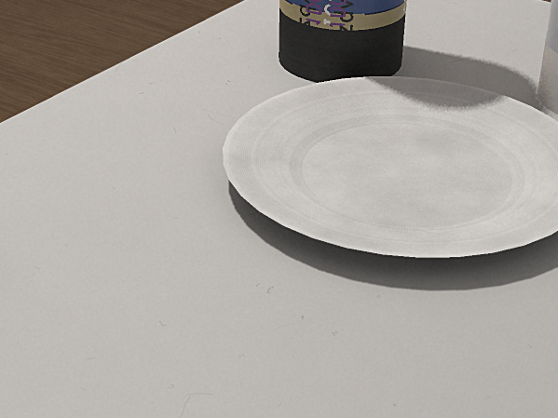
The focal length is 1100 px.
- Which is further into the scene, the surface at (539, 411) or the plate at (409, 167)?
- the plate at (409, 167)
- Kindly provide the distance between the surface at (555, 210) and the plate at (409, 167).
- 0.096 m
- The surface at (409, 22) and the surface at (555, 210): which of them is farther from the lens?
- the surface at (409, 22)
